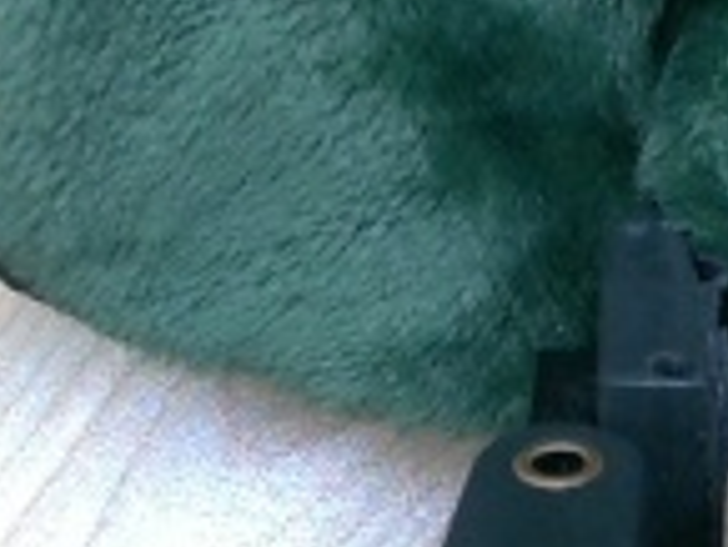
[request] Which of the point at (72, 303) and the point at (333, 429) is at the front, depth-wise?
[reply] the point at (72, 303)
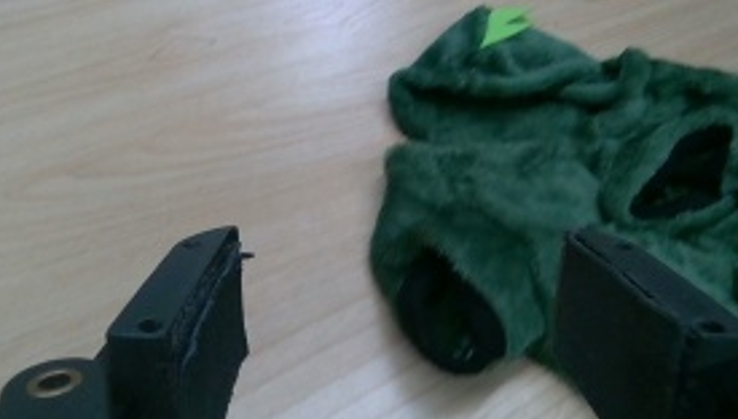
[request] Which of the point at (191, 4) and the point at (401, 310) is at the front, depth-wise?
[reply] the point at (401, 310)
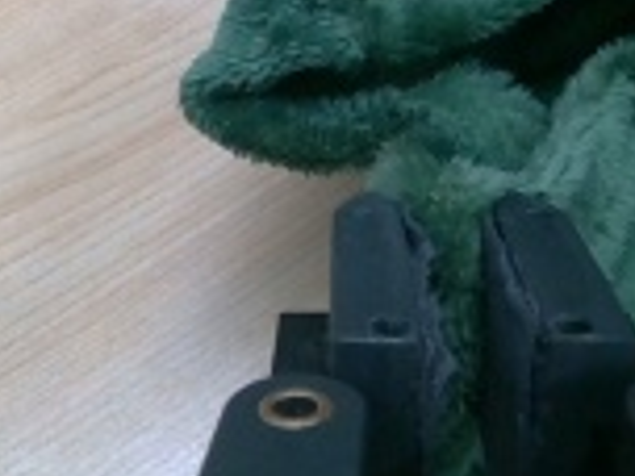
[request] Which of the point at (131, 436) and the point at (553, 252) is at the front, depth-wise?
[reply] the point at (553, 252)
